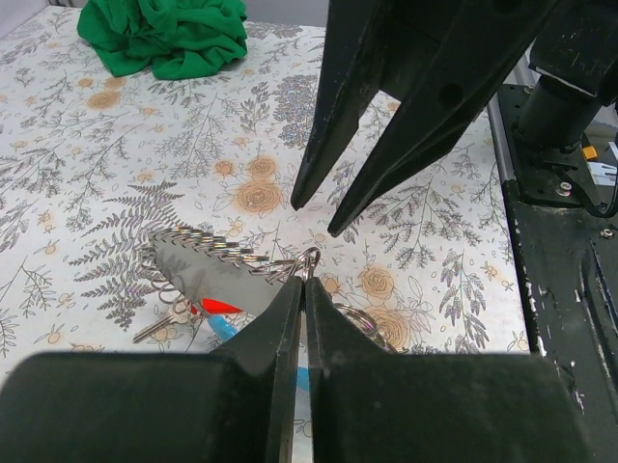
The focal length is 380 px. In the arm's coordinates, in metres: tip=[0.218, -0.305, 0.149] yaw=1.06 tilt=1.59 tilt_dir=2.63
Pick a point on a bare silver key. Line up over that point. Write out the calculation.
Bare silver key: pixel (179, 313)
Where the gripper would land: (305, 394)
Error right in the image ≈ -0.098 m
Error up in the image ≈ 0.060 m
Image right, in the arm's axes = (cos(yaw), sin(yaw)) = (cos(1.06), sin(1.06)) = (0.489, 0.872)
Image up, in the arm's axes = (-sin(yaw), cos(yaw)) = (-0.872, 0.489)
Move = error right · image right + error up · image up = -0.098 · (0.489, 0.872) + 0.060 · (-0.872, 0.489) = (-0.100, -0.056) m
New position = tip + move = (0.218, -0.305) + (-0.100, -0.056) = (0.118, -0.361) m
Length of the move = √((-0.100)² + (-0.056)²) = 0.115 m
Lined up before the move (within 0.02 m)? 0.115 ≥ 0.02, so no
